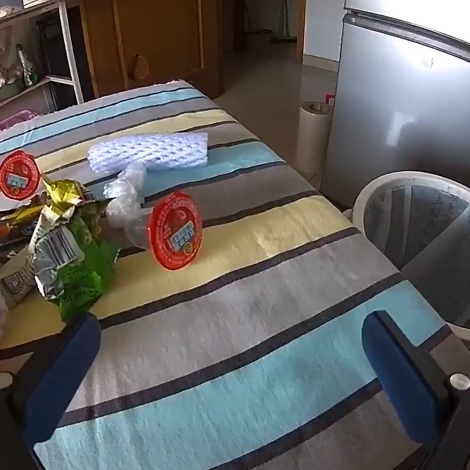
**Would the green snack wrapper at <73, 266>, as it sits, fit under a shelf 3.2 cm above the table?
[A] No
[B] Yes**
[A] No

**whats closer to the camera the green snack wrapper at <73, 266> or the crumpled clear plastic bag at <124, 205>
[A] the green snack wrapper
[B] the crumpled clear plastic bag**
[A] the green snack wrapper

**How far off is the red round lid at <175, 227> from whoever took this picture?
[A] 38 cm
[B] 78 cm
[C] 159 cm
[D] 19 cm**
[D] 19 cm

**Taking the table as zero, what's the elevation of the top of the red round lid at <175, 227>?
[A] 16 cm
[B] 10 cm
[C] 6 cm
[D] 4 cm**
[D] 4 cm

